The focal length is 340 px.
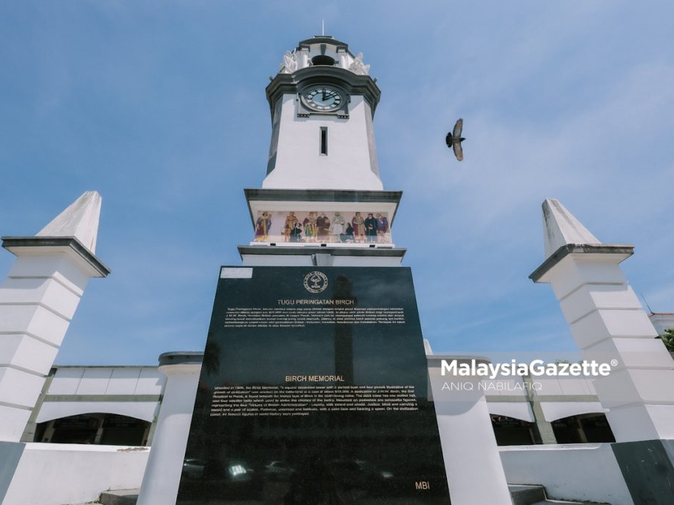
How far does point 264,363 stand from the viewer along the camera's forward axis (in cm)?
504

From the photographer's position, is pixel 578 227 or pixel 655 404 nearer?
pixel 655 404

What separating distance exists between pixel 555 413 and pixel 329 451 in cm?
1977

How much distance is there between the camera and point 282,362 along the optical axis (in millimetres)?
5067

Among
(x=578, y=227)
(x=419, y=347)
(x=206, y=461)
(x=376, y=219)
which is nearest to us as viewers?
(x=206, y=461)

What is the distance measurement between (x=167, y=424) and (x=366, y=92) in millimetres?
13702

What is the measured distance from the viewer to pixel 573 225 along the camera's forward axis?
646 cm

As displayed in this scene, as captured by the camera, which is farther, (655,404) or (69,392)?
(69,392)

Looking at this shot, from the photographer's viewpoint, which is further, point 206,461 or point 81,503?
point 81,503

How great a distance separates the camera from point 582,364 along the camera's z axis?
5710 mm

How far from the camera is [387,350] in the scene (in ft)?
17.3

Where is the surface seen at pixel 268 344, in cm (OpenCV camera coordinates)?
(-107, 141, 523)

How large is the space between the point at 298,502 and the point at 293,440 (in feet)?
2.19

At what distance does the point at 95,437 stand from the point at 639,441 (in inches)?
1010

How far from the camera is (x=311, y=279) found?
597cm

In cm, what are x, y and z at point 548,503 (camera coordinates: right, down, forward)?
(332, 396, 556)

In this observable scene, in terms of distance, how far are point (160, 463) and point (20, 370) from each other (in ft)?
8.35

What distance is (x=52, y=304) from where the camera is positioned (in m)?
5.38

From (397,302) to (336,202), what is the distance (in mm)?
4270

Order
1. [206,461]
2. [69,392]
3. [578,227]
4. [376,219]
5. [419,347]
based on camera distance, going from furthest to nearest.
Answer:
[69,392] → [376,219] → [578,227] → [419,347] → [206,461]

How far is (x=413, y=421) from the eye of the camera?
4.75 m

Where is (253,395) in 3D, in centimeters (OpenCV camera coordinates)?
(-119, 203, 481)

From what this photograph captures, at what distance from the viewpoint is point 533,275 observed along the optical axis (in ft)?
21.6
